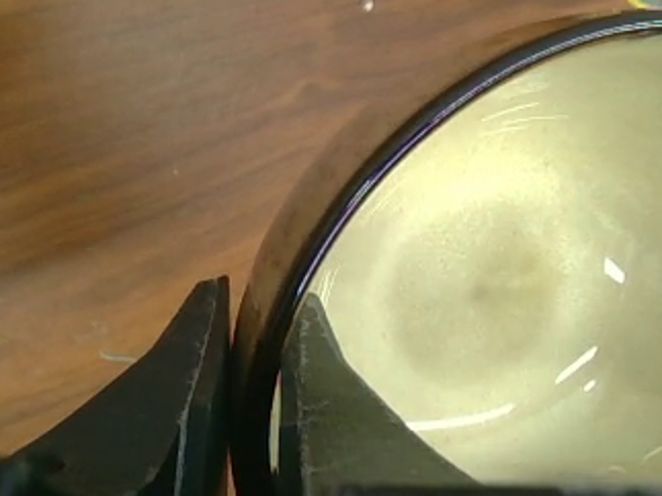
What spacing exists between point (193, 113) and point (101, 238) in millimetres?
58

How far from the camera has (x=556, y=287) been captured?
18.2cm

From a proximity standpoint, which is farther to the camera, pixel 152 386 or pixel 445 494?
pixel 152 386

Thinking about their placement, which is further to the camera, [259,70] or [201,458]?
[259,70]

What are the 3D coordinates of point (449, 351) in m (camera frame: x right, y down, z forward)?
(0.026, 0.023, 0.181)

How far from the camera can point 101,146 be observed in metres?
0.279

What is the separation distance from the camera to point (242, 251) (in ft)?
1.116

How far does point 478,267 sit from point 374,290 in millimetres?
25

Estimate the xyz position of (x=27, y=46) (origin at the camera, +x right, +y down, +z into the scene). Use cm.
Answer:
(-9.7, -6.5, 24.8)

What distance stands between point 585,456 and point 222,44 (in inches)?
7.51

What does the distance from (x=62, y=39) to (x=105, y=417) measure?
0.650 feet

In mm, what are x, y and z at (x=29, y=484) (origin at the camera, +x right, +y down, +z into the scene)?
(-15, 12, 41)

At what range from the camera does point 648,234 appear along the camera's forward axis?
175 millimetres

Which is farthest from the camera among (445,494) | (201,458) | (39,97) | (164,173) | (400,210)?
(164,173)

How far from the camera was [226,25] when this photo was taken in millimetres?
291

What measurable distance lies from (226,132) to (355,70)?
0.067 m

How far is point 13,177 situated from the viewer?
26.3 cm

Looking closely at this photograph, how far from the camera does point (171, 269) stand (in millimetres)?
321

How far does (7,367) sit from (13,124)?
3.62 inches

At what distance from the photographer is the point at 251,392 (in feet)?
0.381

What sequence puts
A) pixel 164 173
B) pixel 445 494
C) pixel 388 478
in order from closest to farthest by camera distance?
pixel 445 494 < pixel 388 478 < pixel 164 173

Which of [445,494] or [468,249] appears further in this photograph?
[468,249]

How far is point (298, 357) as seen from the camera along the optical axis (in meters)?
0.109
